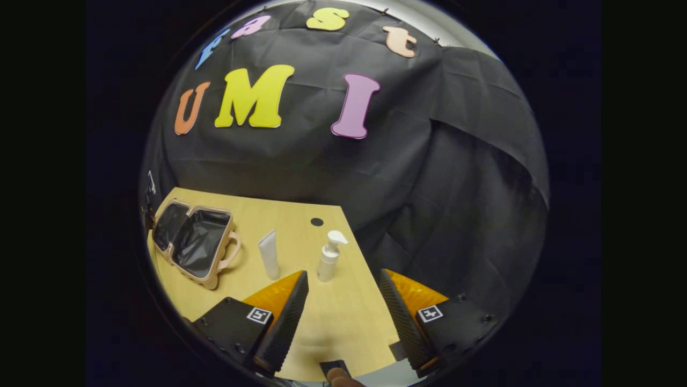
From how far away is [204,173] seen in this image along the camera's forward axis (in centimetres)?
61.9

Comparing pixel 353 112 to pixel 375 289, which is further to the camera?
pixel 353 112

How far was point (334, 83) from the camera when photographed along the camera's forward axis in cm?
54.2

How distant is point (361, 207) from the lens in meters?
0.914

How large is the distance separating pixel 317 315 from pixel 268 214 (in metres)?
0.498

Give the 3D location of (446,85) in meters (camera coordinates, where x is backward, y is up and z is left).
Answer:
(-0.618, 0.709, -0.571)

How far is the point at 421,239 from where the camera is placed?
2.830ft

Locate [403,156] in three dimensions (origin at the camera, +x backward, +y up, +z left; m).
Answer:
(-0.818, 0.237, -0.301)

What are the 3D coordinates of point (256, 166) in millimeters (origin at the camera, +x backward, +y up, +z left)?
(-662, 151, 393)

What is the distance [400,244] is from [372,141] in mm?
722

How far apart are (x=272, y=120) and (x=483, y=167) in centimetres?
94.4

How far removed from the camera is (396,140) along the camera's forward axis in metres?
0.769

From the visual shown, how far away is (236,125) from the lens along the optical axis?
550mm

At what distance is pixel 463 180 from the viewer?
26.18 inches

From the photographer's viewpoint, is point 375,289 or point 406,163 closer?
point 375,289

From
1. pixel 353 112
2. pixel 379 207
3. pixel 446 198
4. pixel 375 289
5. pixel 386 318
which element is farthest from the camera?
pixel 379 207

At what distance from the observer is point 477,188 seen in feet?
1.972

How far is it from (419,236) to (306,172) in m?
0.722

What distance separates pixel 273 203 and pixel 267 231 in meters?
0.203

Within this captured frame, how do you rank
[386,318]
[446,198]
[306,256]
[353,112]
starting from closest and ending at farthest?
[386,318], [306,256], [353,112], [446,198]

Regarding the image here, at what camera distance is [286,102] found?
0.546 meters

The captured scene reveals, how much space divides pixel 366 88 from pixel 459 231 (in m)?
0.844
